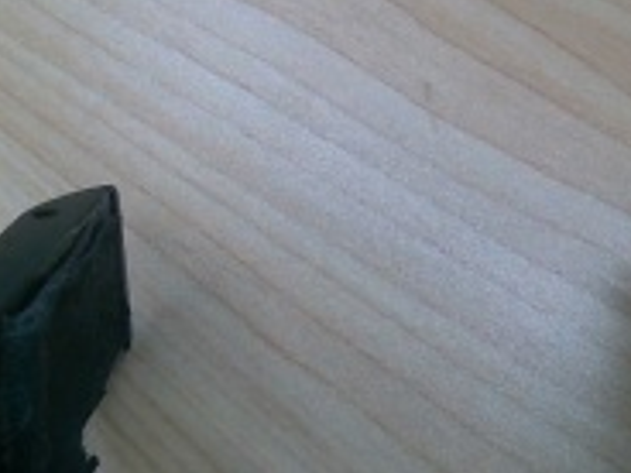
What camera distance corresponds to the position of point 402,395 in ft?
0.33

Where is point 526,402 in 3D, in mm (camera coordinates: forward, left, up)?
(100, -28, -22)

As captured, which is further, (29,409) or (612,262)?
(612,262)

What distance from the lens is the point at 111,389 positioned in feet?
0.34

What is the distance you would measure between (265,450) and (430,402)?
2.2 cm

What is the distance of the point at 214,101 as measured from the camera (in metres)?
0.12

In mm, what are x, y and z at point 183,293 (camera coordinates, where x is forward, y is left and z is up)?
(108, 19, -8)

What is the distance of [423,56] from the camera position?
12.4cm

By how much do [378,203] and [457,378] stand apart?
0.093 ft

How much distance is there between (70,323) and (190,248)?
0.04m

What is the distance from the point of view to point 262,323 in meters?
0.11

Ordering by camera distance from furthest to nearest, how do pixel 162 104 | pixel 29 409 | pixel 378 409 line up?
pixel 162 104 → pixel 378 409 → pixel 29 409

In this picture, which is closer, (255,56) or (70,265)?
(70,265)

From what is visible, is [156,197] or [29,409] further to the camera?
[156,197]

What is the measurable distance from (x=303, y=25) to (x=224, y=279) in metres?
0.05

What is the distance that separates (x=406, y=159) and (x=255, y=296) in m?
0.03

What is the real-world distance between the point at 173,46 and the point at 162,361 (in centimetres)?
5.5

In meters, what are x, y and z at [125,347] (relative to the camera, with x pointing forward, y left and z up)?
(0.103, 0.026, -0.015)

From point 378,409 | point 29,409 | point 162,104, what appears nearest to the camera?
point 29,409

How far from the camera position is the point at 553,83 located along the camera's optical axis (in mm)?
121

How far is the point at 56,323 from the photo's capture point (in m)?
0.07

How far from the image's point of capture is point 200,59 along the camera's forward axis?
0.12 metres

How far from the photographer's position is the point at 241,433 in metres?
0.10
